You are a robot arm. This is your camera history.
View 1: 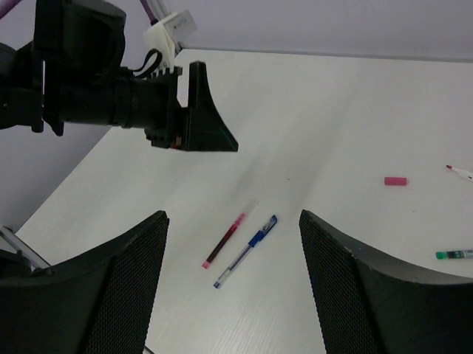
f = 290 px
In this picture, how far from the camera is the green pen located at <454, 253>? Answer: 37.2 cm
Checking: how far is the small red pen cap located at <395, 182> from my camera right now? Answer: 45.1 cm
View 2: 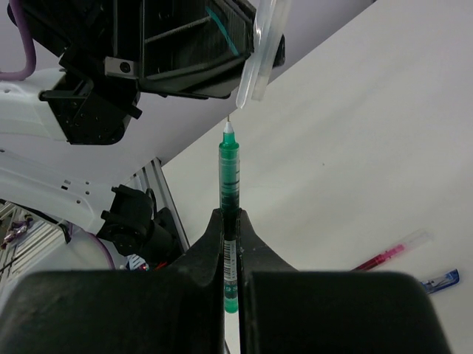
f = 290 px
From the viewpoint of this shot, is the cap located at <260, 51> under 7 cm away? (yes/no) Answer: no
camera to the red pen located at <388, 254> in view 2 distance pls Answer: 34.2 cm
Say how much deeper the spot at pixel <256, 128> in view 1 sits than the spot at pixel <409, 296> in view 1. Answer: 56.3 cm
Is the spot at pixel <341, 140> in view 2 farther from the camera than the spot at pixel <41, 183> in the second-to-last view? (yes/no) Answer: no
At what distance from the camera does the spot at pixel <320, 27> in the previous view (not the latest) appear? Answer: 67.5 cm
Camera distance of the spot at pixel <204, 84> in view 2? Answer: 14.9 cm
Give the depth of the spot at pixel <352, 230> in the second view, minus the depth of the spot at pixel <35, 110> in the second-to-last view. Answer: 13.0 cm
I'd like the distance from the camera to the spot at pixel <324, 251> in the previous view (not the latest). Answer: 10.8 cm
